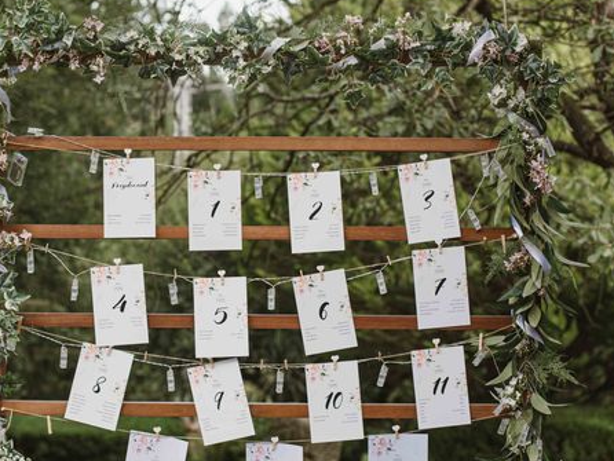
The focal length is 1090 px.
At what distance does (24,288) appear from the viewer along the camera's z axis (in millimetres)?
8253

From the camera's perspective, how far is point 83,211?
8.45m

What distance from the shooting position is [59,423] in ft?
34.8

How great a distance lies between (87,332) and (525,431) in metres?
5.82

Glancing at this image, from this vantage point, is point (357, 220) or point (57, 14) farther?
point (357, 220)

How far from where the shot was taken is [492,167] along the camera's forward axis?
3.60 metres

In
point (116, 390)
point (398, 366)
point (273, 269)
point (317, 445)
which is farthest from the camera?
point (398, 366)

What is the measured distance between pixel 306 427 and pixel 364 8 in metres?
2.66

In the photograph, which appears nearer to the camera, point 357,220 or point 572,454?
point 357,220

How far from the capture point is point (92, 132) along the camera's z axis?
8603mm

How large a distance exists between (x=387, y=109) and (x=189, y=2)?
1.24 m

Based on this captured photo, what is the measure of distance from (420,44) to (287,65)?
44cm

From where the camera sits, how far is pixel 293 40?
11.8 ft

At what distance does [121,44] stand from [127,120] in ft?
14.2

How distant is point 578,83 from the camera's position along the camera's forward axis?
18.8ft

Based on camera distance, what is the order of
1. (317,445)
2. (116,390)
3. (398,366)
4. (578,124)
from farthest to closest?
(398,366)
(317,445)
(578,124)
(116,390)

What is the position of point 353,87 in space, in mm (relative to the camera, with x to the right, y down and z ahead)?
(151, -470, 3602)

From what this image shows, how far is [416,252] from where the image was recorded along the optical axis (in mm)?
3621

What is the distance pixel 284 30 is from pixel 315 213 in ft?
6.02

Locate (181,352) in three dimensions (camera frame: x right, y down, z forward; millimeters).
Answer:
(-1140, 1110, 9780)

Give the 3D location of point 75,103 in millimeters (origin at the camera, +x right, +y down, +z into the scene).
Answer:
(-1799, -983, 8394)

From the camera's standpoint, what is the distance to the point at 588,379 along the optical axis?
34.4 ft

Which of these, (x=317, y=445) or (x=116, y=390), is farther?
(x=317, y=445)
